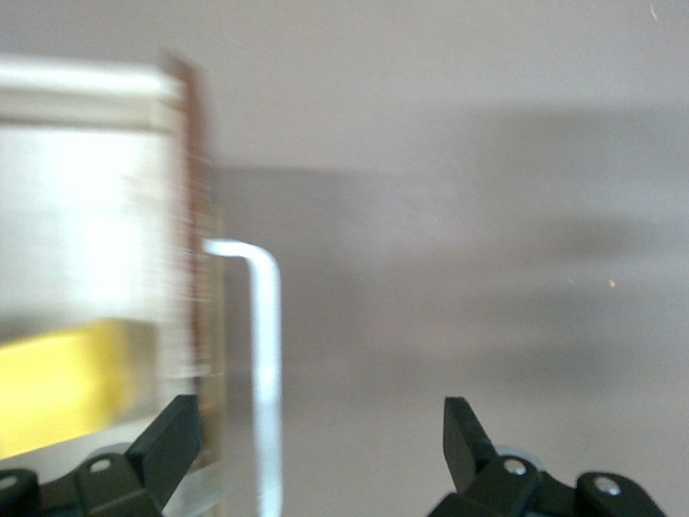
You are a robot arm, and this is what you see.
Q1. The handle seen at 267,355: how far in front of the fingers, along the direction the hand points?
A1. approx. 0.205 m

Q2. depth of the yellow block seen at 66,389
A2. approx. 0.211 m

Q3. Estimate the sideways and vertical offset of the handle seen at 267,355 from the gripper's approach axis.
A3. left 0.062 m and down 0.039 m

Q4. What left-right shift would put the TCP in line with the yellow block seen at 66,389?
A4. left 0.134 m

